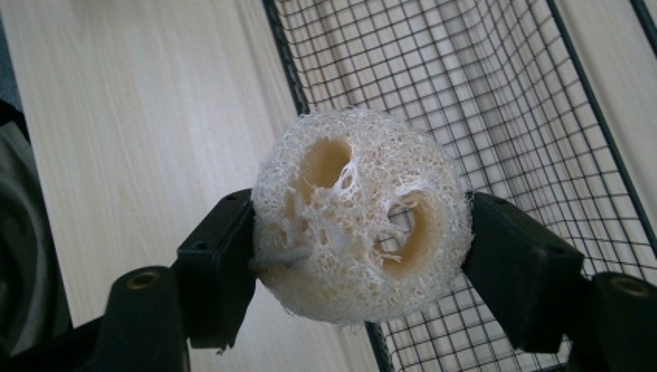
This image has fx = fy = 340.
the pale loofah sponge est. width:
56 millimeters
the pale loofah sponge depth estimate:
84 millimeters
